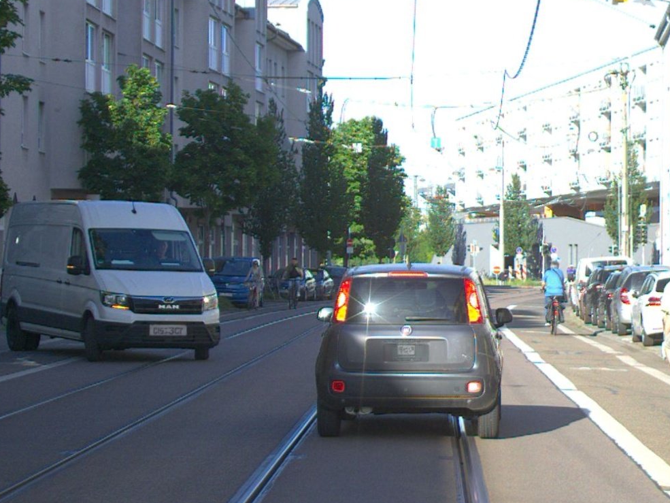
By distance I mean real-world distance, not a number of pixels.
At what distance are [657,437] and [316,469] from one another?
5.01 metres

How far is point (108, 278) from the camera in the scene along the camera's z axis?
37064mm

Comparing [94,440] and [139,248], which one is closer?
[94,440]

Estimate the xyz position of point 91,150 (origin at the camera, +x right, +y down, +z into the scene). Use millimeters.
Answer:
(-7447, -3079, 71726)

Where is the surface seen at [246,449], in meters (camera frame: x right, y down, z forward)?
(-0.72, 1.60, 18.98)

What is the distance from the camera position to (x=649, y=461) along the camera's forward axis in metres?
18.7

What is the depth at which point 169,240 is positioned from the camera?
38454mm

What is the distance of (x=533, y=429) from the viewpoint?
70.9ft

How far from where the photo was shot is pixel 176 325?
36.0m

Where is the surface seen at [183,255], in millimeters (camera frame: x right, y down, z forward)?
(-2469, 70, 38071)

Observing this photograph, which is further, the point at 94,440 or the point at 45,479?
the point at 94,440

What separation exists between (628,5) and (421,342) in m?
17.9

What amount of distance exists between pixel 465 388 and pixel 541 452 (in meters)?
0.85

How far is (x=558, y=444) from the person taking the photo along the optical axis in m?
19.8

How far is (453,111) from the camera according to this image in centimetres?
7937

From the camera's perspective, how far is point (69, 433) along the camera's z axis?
20759 mm

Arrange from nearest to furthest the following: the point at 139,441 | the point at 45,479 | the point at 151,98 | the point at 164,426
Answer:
1. the point at 45,479
2. the point at 139,441
3. the point at 164,426
4. the point at 151,98

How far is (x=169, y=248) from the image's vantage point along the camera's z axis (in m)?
38.2

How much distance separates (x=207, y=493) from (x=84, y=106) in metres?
57.1

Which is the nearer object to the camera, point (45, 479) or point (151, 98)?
point (45, 479)

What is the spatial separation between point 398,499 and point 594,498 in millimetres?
1337

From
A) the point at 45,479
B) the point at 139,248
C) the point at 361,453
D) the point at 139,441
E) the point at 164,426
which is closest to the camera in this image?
the point at 45,479

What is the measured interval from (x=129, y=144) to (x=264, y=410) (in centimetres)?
4822
